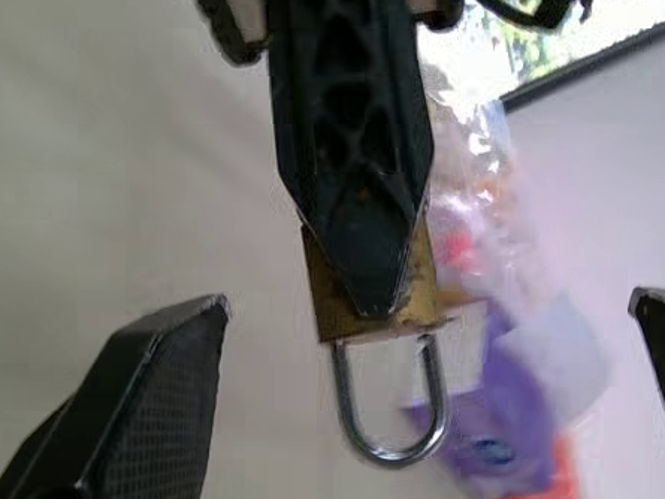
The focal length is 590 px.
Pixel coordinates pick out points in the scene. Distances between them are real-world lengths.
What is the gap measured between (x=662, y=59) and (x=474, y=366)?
28.12 inches

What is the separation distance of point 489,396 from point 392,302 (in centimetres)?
29.1

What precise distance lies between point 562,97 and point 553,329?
0.616 meters

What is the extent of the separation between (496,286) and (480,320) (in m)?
0.053

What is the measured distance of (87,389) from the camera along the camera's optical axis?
2.66 inches

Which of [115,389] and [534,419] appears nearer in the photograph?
[115,389]

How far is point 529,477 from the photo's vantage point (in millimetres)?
426

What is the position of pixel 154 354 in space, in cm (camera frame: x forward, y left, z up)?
(7.2, 2.2, -1.3)

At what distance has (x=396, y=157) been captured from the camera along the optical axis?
111 millimetres

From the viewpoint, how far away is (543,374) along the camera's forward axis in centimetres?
41.8

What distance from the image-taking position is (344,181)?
0.111m

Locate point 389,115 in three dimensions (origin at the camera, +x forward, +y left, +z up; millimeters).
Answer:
(111, -11, 25)

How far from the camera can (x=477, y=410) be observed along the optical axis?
1.237 ft

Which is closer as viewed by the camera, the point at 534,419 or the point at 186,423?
the point at 186,423

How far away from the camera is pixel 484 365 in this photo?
1.251 feet

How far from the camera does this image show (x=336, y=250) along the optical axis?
0.363ft

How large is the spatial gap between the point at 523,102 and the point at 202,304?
37.34 inches

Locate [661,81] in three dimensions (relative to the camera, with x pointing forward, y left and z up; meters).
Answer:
(0.845, -0.476, 0.243)

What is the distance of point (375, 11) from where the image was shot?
0.376ft

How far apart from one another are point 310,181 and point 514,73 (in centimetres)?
95.0
